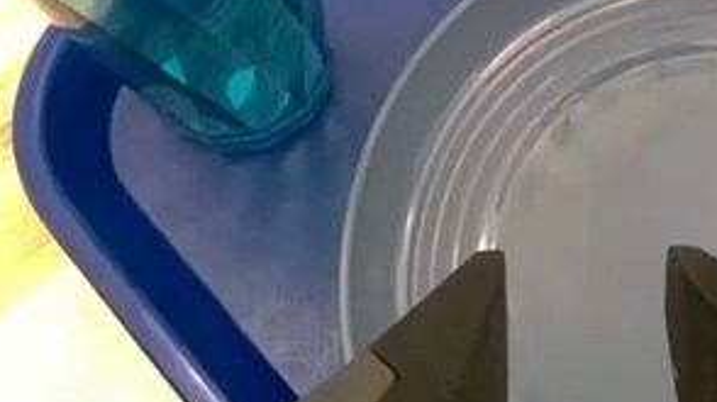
As for the surface at column 123, row 137 and the surface at column 471, row 215, the farther away is the surface at column 123, row 137.
The surface at column 523, row 254 sits 25.5 centimetres from the camera.
The camera is separated from the surface at column 91, row 208 by 26.9 centimetres.
From the viewpoint of this photo, the surface at column 367, row 40 is 29.6 centimetres away.
The surface at column 523, row 254 and the surface at column 471, row 215 are 2.1 centimetres apart.
The z-distance from the camera to the surface at column 140, row 239 is 27.3 centimetres.
The z-distance from the camera to the surface at column 586, row 74 is 26.5 centimetres.
